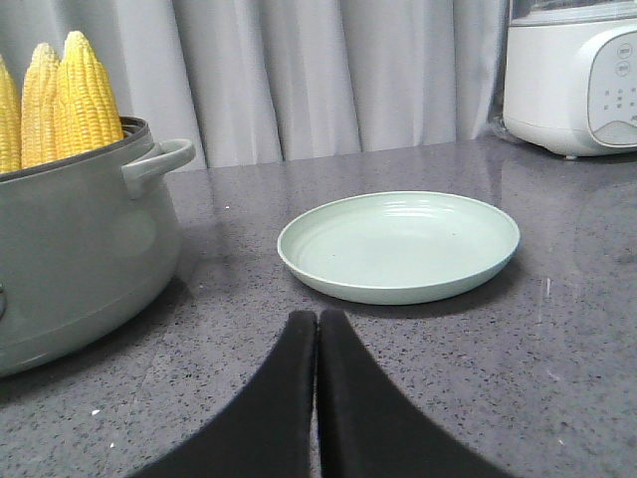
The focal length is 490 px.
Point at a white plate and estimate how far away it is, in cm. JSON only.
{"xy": [399, 246], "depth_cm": 44.3}
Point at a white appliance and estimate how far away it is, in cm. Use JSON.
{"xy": [571, 49], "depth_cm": 57.9}
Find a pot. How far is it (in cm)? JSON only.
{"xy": [90, 226], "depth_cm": 31.5}
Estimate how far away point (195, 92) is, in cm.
77.6
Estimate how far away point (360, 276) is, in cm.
40.2
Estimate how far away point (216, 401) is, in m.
0.291
